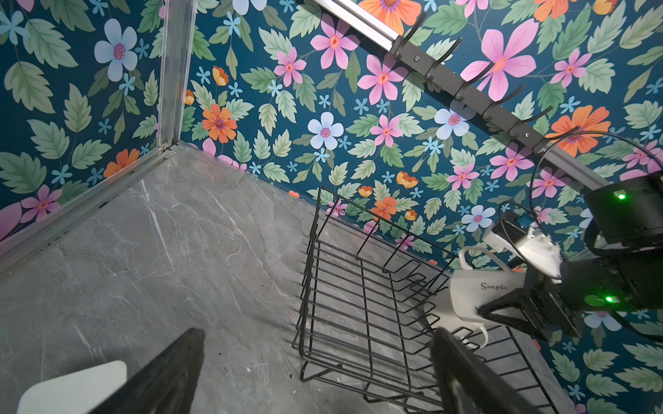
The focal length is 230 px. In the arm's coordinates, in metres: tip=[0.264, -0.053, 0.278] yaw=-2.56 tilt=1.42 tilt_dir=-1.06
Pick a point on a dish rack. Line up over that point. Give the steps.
Dish rack: at (364, 332)
Spot straight below the gripper: below the image
Gap right in the image ≈ 0.235 m
Gap up in the image ≈ 0.179 m
Image right, in the arm's axes = (cos(yaw), sin(yaw)) = (cos(-2.56), sin(-2.56)) = (-0.836, -0.549)
Image up, in the arm's axes = (-sin(yaw), cos(yaw)) = (0.549, -0.836)
Move = gap right × image right + gap up × image up = 0.235 × (-0.836, -0.549) + 0.179 × (0.549, -0.836) = (-0.098, -0.279) m
New position = tip + move = (0.264, -0.053) + (-0.098, -0.279) = (0.166, -0.332) m
Distance to move = √((-0.098)² + (-0.279)²) = 0.296 m
Lined up before the move (within 0.02 m)? 0.296 ≥ 0.02, so no
